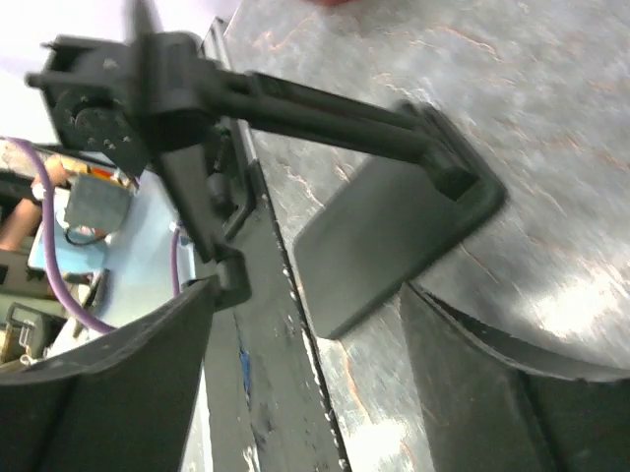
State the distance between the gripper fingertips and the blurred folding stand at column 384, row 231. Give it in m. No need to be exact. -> 0.06 m.
